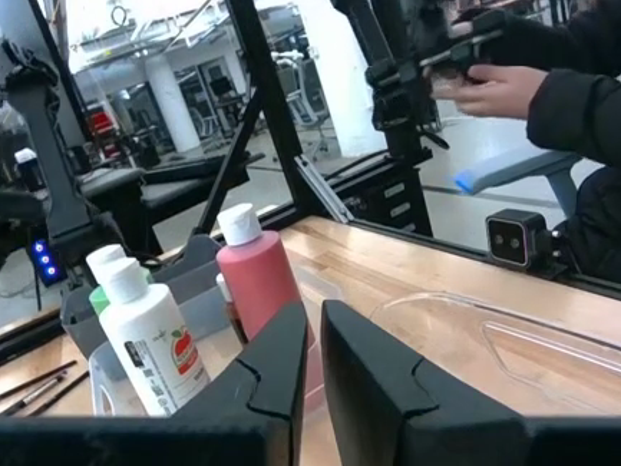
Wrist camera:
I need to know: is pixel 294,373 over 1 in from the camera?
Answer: Yes.
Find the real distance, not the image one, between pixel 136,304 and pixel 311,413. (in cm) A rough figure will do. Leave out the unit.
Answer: 16
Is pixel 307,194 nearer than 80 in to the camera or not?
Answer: Yes.
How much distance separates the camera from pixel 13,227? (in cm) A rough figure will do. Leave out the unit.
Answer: 43
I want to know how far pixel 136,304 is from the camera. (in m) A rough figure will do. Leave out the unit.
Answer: 0.30
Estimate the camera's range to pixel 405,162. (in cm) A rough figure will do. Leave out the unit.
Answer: 93
